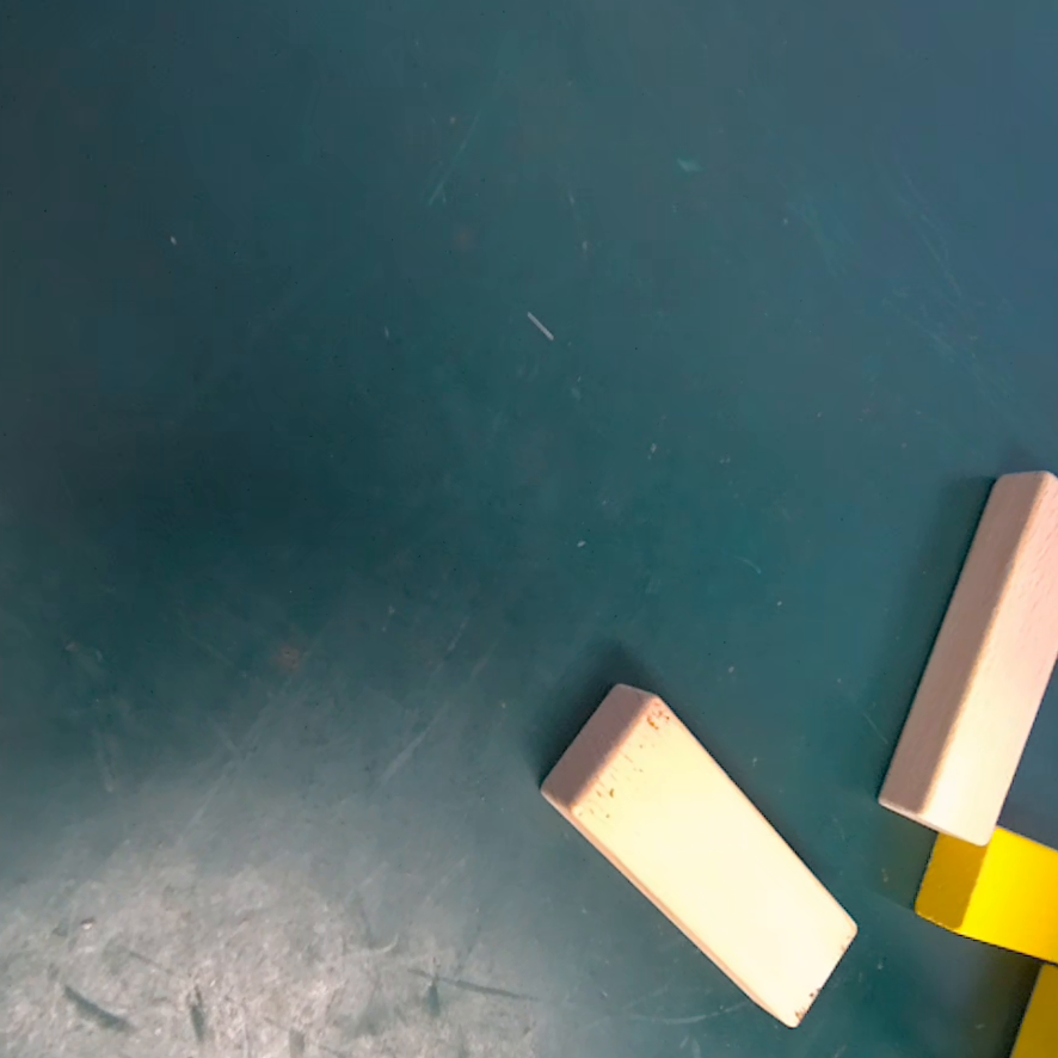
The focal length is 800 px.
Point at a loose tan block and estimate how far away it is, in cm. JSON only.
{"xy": [697, 849], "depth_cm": 17.2}
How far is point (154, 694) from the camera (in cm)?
13.6
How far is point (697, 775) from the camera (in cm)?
16.9
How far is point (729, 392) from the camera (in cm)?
17.3
